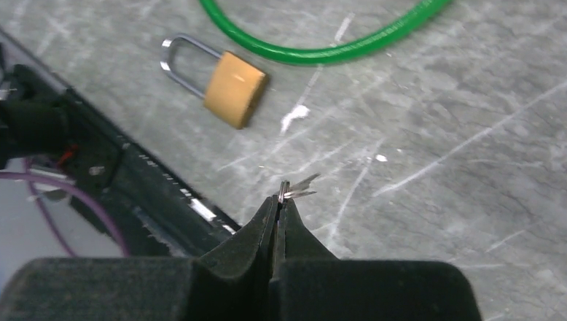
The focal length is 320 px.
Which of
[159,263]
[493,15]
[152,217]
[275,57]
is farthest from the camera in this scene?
[152,217]

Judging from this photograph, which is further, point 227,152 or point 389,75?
point 227,152

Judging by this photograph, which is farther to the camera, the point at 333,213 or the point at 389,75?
the point at 333,213

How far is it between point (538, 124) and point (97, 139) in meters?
0.422

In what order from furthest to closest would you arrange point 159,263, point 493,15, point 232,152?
1. point 232,152
2. point 493,15
3. point 159,263

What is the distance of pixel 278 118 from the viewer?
0.944ft

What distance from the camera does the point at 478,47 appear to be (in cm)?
22.2

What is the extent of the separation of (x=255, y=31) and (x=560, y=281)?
311 millimetres

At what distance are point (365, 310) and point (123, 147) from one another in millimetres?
384

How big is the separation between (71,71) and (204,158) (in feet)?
0.691

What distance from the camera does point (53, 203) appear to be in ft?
1.379

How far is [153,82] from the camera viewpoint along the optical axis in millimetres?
337

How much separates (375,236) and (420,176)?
0.208ft

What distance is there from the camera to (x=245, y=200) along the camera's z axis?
1.023 feet

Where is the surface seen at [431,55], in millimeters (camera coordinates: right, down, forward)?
(111, -79, 234)

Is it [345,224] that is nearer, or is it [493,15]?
[493,15]

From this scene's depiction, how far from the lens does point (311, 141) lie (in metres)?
0.278

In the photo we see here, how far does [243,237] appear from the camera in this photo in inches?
3.66

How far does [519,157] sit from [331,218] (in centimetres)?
14.9

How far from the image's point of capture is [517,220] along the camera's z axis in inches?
8.86

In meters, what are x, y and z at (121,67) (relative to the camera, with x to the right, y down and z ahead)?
(-0.178, -0.102, 0.352)

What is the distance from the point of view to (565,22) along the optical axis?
202 mm

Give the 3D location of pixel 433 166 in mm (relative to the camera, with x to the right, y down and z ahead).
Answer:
(117, 5, 243)
